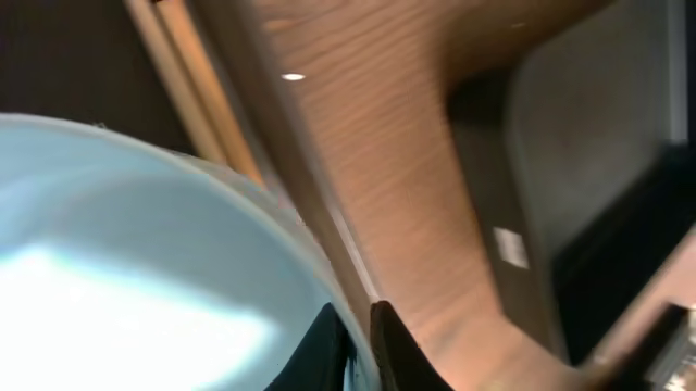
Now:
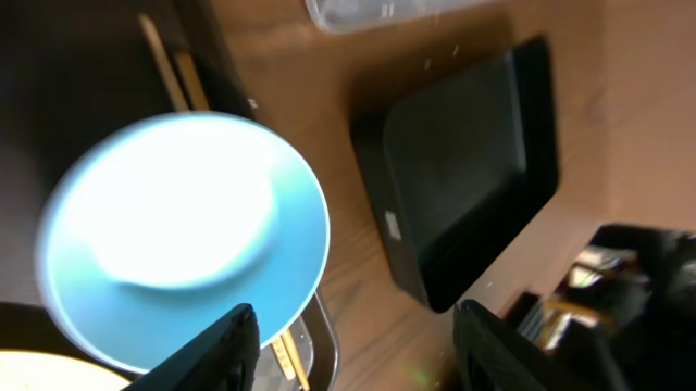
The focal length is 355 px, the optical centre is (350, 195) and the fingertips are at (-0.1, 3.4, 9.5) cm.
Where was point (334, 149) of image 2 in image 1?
[419, 135]
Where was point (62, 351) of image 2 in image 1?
out of view
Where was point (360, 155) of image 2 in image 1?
[459, 142]
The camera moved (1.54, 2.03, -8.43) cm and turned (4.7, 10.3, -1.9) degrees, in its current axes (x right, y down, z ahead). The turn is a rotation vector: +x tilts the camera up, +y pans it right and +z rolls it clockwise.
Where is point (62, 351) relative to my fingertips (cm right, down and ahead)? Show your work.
Same point in image 1: out of view, so can't triangulate
Depth by eye ≈ 16.8 cm
Right of the camera ≈ -13.8 cm
Down from the camera ≈ 7.5 cm
Offset = (right, down, depth) - fingertips = (-13.8, 7.5, 16.8) - (-0.1, 3.4, 9.5) = (-13.7, 4.1, 7.3) cm
Is that point where the fingertips would close? no
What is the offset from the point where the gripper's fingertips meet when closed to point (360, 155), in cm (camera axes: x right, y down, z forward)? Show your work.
Same point in image 1: (459, 142)
Lens distortion: small
Corrected for the turn = (459, 142) rotated by (-4.7, -10.3, 1.9) degrees = (393, 175)
Parallax in x = 393 - 360 = 33 px
Pixels from centre = 393 - 350 = 43 px
Depth = (focal length · move right - pixels from centre · move ahead) / parallax = (355 · 1.54 - 43 · (-8.43)) / 33 = (546.7 - (-362.49)) / 33 = 909.19 / 33 = 27.6 cm
Right of the camera = (x - centre x) · depth / focal length = (360 - 350) · 27.6 / 355 = 0.8 cm
Down from the camera = (y - centre y) · depth / focal length = (155 - 195) · 27.6 / 355 = -3.1 cm
Offset = (right, down, depth) - fingertips = (0.8, -3.1, 27.6) - (-0.1, 3.4, 9.5) = (0.9, -6.5, 18.1) cm
Is that point where the fingertips would close? no
